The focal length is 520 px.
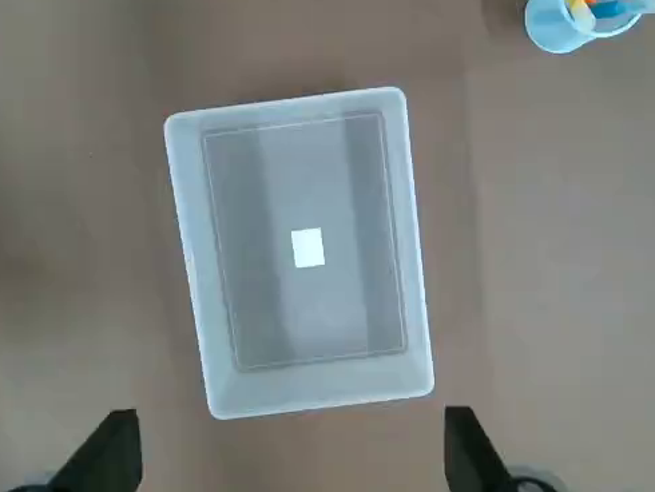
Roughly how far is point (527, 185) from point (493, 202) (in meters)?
0.04

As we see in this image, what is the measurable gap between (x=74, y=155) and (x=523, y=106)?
53.4cm

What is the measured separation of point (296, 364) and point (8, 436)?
384mm

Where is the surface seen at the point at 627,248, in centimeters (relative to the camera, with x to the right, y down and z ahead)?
(36.4, 0.2, 62.5)

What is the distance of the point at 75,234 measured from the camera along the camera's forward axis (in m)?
0.62

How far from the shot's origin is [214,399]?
1.847 ft

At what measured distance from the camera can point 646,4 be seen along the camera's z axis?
0.49 m

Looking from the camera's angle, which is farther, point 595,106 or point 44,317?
point 44,317

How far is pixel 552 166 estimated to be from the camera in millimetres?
610

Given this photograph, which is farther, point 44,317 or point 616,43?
point 44,317

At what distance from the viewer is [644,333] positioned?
2.106 ft

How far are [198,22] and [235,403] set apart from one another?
0.43 m

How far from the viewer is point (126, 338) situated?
64.5 cm

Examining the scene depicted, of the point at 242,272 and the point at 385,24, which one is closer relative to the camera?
the point at 385,24

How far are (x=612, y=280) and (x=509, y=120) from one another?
23.3 centimetres

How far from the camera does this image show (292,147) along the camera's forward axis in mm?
608

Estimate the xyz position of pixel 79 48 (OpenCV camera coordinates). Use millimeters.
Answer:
(-288, -229, 590)

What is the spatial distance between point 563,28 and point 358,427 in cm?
51.5

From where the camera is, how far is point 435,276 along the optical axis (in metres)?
0.63

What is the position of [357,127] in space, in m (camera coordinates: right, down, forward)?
(0.035, -0.139, 0.604)

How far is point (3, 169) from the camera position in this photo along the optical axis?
0.61 m
